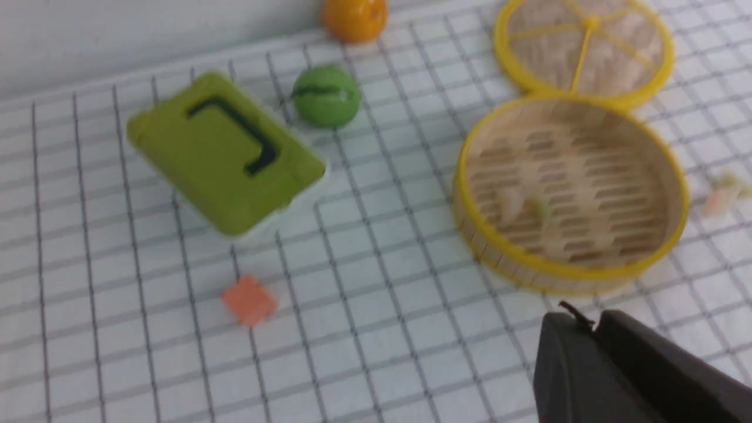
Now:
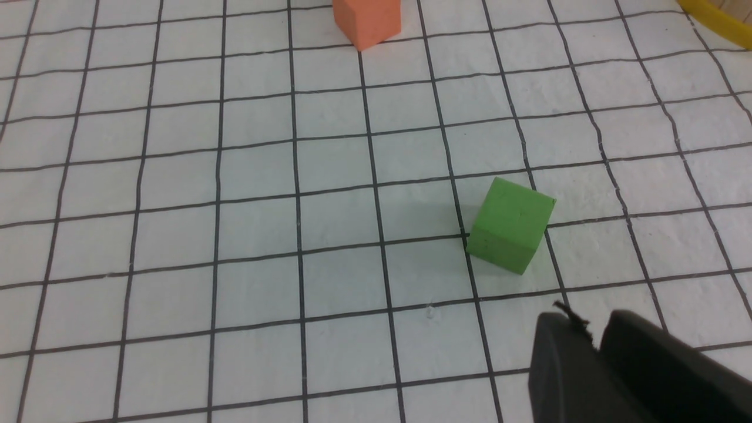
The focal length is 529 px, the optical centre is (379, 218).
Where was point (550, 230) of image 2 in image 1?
out of view
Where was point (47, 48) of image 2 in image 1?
[14, 364]
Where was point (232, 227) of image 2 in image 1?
out of view
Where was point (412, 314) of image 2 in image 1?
out of view
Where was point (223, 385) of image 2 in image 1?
out of view
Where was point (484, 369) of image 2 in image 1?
out of view
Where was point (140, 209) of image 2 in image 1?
out of view
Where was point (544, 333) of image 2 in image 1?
on the gripper
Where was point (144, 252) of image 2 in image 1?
out of view
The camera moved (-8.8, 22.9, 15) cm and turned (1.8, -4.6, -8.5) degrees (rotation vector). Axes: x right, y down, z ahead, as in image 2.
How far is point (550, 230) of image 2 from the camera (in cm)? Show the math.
Same point in image 1: out of view, so can't triangulate
Depth ≈ 31.2 cm
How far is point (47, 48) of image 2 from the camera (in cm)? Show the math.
Same point in image 1: (14, 364)
Lens distortion: small
With the camera's turn undone = (14, 364) rotated by (-1.8, 4.6, 8.5) degrees = (53, 324)
Disparity in y = 324 - 48 = 276 px
Pixels from centre = 324 - 218 = 106 px
Depth = (focal length × move down - pixels from centre × move ahead) / disparity = (529 × 22.9 - 106 × 15) / 276 = (12114.1 - 1590) / 276 = 10524.1 / 276 = 38.1 cm
